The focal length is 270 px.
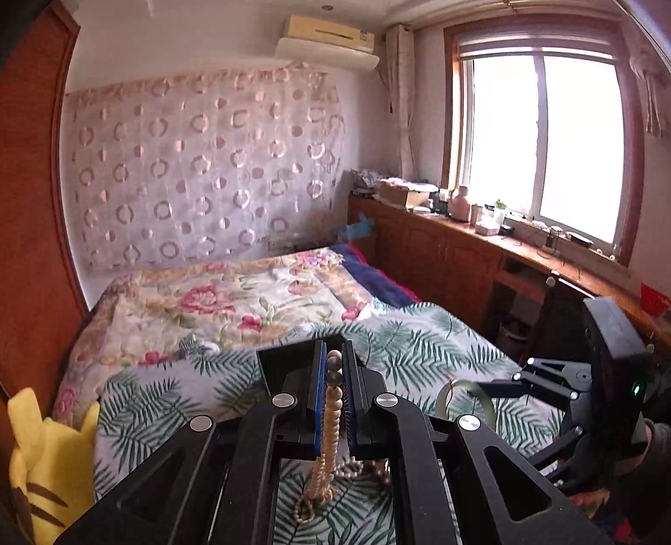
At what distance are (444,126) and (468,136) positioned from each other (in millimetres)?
205

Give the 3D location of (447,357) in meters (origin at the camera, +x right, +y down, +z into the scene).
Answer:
(0.195, 0.146, 0.417)

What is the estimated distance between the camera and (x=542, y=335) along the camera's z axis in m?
0.669

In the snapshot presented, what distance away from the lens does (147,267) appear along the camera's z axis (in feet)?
5.690

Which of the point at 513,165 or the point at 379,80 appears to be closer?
the point at 513,165

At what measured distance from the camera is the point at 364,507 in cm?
19.4

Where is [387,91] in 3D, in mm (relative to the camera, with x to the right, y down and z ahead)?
(497, -1753, 2101)

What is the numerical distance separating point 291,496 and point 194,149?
6.777 ft

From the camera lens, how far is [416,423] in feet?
0.207

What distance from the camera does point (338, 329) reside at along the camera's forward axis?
48.2 cm

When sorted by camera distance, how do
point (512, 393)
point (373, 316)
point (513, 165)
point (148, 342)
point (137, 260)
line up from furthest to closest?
point (137, 260)
point (513, 165)
point (148, 342)
point (373, 316)
point (512, 393)

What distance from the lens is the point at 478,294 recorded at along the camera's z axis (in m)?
1.359

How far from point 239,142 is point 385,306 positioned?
161.2 cm

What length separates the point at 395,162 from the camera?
7.036 ft

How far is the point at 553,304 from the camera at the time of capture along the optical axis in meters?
0.615

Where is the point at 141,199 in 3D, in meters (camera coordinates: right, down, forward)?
(-1.434, -0.558, 1.536)

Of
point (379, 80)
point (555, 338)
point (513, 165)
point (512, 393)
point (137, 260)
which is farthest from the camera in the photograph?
point (379, 80)

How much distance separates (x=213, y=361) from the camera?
0.381 meters

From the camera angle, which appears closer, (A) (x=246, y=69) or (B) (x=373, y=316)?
(B) (x=373, y=316)

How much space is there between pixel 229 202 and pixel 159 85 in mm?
1153

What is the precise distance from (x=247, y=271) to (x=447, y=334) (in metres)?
1.125

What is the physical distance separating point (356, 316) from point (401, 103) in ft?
6.144

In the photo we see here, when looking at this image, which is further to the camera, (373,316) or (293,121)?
(293,121)
